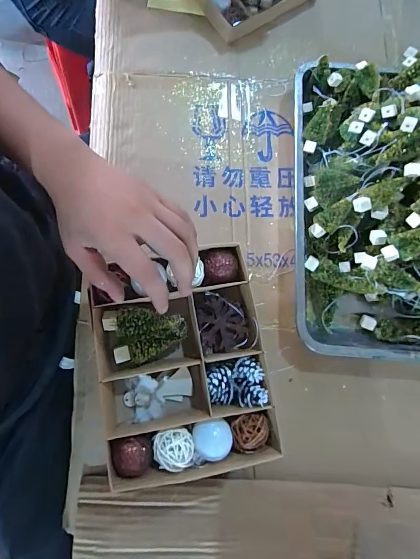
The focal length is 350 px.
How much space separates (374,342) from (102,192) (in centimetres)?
43.8

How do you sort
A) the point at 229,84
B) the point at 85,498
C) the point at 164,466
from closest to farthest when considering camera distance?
1. the point at 164,466
2. the point at 85,498
3. the point at 229,84

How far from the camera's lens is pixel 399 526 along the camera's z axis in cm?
53.8

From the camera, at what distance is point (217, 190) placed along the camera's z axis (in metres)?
0.547

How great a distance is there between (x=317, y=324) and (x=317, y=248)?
11.0 cm

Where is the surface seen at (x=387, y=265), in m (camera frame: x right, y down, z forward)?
(0.226, -0.028, 0.495)

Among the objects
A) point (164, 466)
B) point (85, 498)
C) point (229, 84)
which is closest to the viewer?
point (164, 466)

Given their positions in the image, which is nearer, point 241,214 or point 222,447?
point 222,447

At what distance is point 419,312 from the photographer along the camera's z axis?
0.555 m

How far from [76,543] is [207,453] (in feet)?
0.839

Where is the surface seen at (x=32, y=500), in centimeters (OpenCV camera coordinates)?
(-24.1, 28.3, 50.4)

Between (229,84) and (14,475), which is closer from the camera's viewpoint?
(14,475)

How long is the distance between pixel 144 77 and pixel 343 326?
507mm

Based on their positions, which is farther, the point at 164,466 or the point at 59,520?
the point at 59,520

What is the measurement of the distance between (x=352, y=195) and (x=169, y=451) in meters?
0.384

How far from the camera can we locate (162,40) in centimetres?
53.9

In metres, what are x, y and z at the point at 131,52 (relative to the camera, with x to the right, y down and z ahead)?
(-0.134, -0.393, 0.527)

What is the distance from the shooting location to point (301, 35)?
576 millimetres

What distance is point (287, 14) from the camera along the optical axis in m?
0.569

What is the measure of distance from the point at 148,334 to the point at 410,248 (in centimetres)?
34.1

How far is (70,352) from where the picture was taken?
0.526 meters

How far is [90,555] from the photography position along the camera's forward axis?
19.09 inches

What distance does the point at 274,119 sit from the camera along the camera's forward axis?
56.7cm
